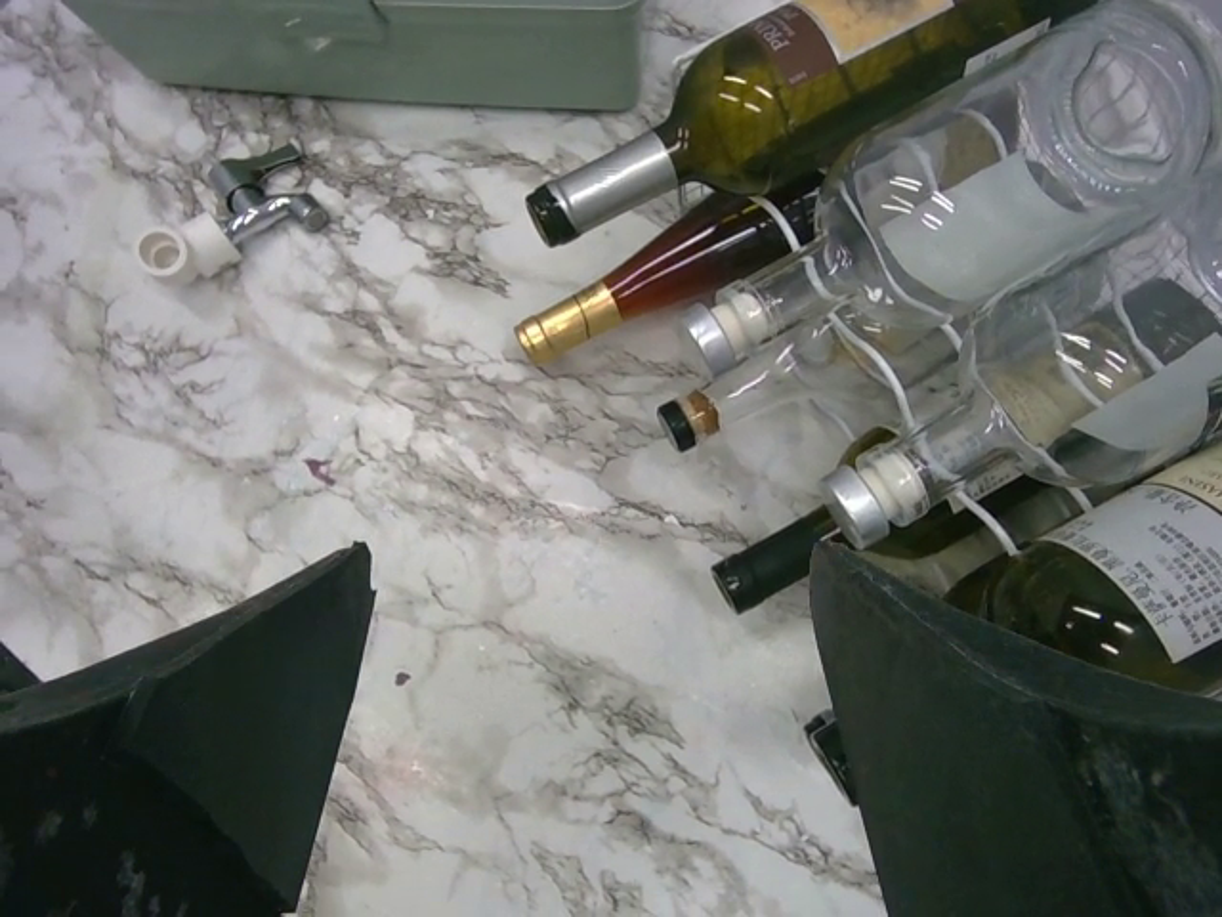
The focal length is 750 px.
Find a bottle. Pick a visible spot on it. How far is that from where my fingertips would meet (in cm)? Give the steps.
Where the fingertips would meet: at (587, 562), depth ≈ 14.9 cm
Bottle: at (1028, 167), depth ≈ 30.3 cm
Ahead = object depth − fingertip depth = 30.3 − 14.9 = 15.4 cm
Right of the fingertips ≈ 17.4 cm
Down from the fingertips ≈ -14.1 cm
Total distance = √(ahead² + right² + down²) = √(15.4² + 17.4² + (-14.1)²) = 27.2 cm
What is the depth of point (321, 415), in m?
0.50
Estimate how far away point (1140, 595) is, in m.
0.25
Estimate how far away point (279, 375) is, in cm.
51.2
